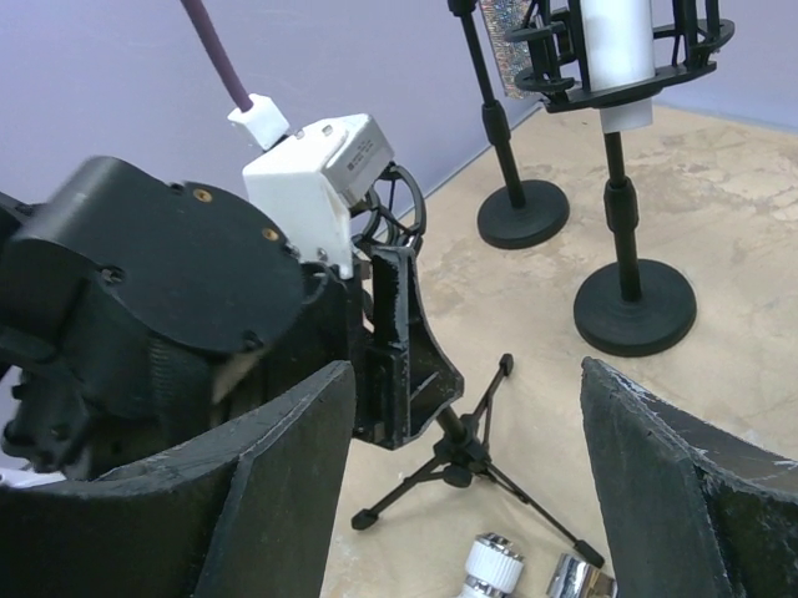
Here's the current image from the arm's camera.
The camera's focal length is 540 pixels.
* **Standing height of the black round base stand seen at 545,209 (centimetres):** 1.8
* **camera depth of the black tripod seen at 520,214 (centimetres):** 62.6
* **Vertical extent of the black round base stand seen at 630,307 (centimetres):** 14.2
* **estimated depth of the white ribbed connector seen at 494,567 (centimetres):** 36.4
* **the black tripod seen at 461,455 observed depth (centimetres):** 39.4
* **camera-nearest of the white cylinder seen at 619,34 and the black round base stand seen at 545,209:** white cylinder
